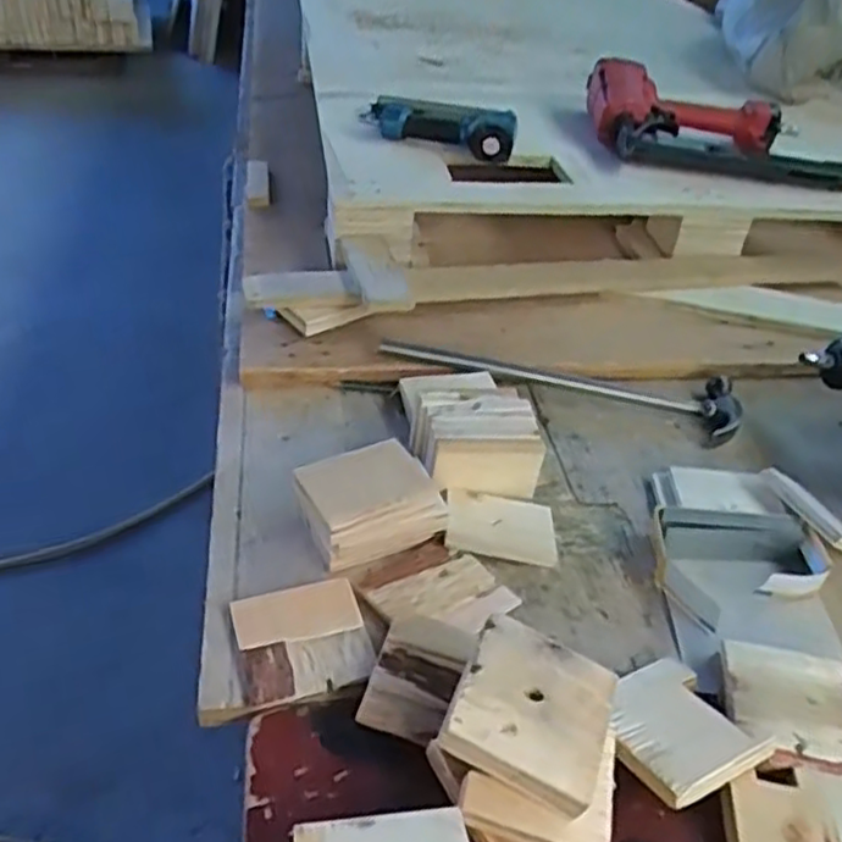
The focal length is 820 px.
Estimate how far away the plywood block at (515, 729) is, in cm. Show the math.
Edge pixels: (457, 684), (602, 756)
Physical span across the line of sight ≈ 9.5 cm
Span in pixels = √((602 − 457)² + (756 − 684)²) = 162 px
Depth = focal length × physical span / span in pixels = 820 × 9.5 / 162 = 48.1 cm
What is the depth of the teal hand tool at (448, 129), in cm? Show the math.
Edge pixels: (360, 116), (515, 134)
Physical span across the line of sight ≈ 20.2 cm
Span in pixels = √((515 − 360)² + (134 − 116)²) = 156 px
Depth = focal length × physical span / span in pixels = 820 × 20.2 / 156 = 106.2 cm
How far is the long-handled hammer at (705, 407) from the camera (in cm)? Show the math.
Edge pixels: (385, 341), (731, 435)
Physical span across the line of sight ≈ 36.1 cm
Span in pixels = √((731 − 385)² + (435 − 341)²) = 359 px
Depth = focal length × physical span / span in pixels = 820 × 36.1 / 359 = 82.5 cm
